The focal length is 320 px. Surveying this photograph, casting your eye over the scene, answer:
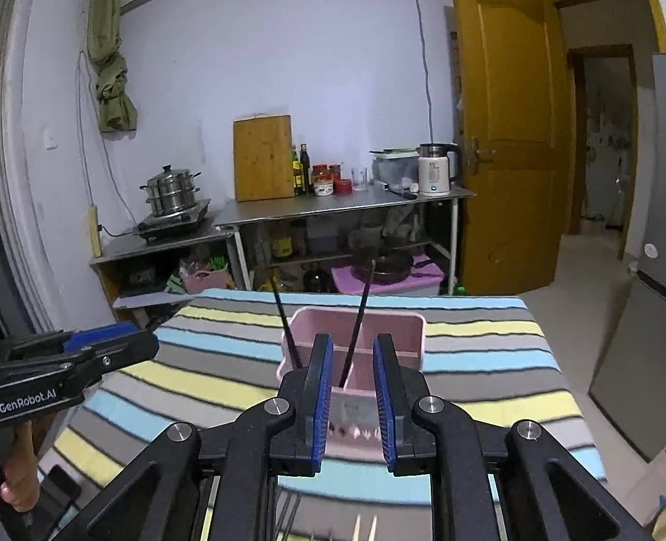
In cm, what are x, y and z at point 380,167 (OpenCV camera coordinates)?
(24.8, -54.4, 160.9)

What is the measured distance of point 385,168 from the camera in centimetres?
157.5

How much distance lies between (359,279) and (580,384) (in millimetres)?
1216

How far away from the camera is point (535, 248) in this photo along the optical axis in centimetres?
171.9

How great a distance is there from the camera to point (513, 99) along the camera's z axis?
130.9cm

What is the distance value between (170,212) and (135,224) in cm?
50.2

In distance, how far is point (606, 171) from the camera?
8.261 ft

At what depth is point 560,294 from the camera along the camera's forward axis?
1752 mm

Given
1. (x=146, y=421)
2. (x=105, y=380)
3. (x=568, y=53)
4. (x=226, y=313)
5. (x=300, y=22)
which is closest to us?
(x=146, y=421)

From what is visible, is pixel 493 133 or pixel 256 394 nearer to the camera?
pixel 256 394

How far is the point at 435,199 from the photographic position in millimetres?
1324

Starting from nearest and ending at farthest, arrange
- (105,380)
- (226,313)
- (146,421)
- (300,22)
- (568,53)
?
1. (146,421)
2. (105,380)
3. (226,313)
4. (300,22)
5. (568,53)

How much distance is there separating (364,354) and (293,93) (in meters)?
1.575

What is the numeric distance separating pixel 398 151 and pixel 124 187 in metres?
1.528

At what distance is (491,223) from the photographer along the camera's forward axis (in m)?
1.574

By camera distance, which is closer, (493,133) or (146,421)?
(146,421)

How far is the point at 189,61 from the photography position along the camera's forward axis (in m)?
1.323

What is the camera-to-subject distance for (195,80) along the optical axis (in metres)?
1.375

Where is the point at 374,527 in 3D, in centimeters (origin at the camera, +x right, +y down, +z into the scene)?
(3.7, 25.3, 23.5)

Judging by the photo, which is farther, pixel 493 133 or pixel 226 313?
pixel 493 133

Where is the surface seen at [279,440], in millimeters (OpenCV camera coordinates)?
(-14, 42, 70)

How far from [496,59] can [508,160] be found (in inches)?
22.02

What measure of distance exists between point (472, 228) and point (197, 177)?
150.3 centimetres
